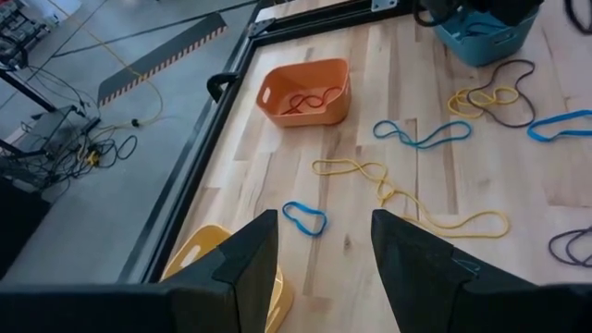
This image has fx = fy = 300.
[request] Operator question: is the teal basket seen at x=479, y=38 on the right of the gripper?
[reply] Yep
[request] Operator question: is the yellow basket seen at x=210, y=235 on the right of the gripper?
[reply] Nope
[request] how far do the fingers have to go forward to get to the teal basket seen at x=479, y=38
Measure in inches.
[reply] 13.9 in
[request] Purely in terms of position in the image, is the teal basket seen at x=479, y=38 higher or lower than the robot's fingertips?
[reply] Higher
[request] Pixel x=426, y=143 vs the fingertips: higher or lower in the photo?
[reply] Higher
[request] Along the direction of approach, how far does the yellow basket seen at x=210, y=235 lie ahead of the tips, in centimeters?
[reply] 24.7 cm
